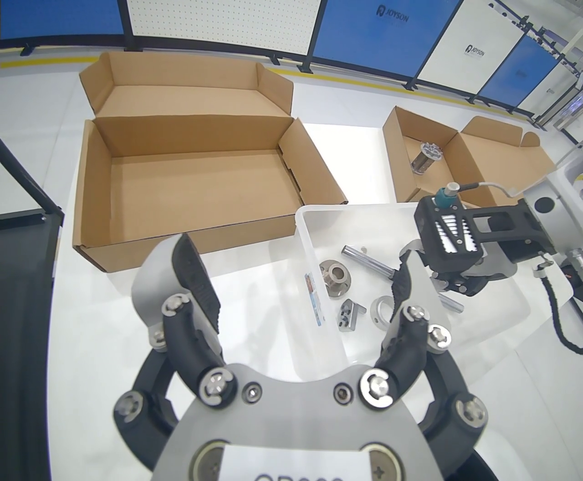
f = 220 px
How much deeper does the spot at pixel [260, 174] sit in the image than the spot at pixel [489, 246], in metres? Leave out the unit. 0.182
